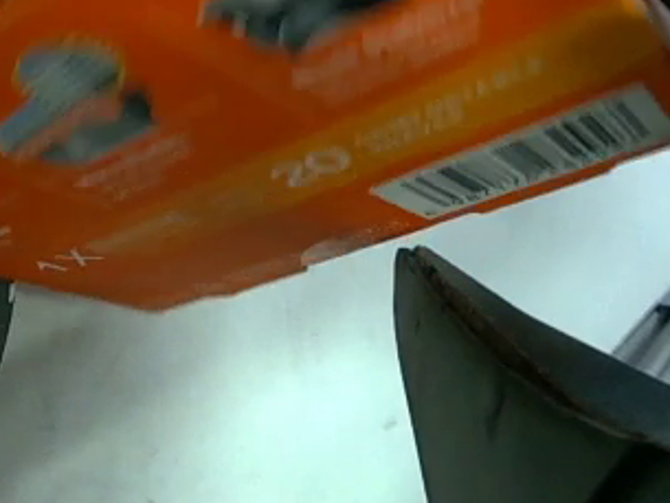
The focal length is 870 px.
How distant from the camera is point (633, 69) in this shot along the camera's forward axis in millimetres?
91

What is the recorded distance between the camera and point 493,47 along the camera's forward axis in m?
0.086

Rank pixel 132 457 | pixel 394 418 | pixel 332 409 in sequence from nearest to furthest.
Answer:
pixel 132 457 < pixel 332 409 < pixel 394 418

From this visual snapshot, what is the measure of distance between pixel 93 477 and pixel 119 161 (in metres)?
0.095

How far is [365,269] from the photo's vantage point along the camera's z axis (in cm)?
26.3

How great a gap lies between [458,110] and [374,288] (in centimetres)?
17.6

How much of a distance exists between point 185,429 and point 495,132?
0.123 meters

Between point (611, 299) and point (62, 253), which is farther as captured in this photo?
point (611, 299)

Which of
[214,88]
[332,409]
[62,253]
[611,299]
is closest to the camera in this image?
[214,88]

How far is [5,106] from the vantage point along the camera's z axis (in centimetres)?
8.8

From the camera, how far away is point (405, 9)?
7.9cm

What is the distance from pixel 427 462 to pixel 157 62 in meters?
0.074

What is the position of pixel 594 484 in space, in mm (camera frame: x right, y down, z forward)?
(20, 18, 74)

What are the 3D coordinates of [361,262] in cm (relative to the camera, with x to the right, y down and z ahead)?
(0.7, 0.3, 26.1)

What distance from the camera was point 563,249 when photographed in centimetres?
42.4

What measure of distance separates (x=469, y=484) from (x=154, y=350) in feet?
0.313

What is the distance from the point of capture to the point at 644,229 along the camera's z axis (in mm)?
556

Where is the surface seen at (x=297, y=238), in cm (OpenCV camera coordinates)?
(-0.6, -0.2, 12.9)

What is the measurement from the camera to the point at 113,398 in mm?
177

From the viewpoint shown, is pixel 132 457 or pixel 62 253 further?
pixel 132 457

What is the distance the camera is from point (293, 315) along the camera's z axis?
23.2 centimetres
